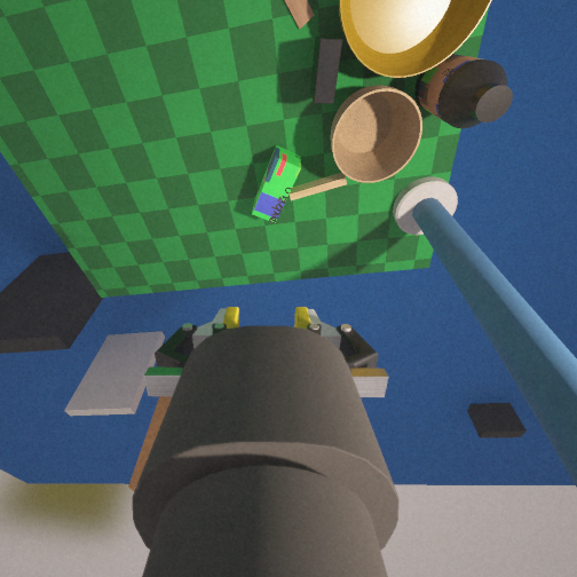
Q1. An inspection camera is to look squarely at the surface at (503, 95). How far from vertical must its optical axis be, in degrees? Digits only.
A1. 0

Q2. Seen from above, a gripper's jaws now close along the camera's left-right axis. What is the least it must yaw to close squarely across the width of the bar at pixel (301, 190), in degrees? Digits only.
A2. 74

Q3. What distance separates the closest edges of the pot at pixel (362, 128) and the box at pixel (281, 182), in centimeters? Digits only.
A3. 4.4

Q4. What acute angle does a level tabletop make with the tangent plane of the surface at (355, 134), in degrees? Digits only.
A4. 0

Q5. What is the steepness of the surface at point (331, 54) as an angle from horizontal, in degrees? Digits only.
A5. 0

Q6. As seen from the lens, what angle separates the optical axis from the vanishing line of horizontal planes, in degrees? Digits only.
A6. 50

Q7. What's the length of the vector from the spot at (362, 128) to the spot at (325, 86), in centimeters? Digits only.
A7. 11.0

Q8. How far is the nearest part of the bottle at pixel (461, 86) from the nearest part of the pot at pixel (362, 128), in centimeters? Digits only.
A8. 1.6

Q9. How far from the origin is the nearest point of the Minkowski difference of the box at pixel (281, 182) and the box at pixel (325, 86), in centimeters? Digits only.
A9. 7.6

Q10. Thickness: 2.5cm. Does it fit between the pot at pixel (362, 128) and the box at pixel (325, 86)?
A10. No.

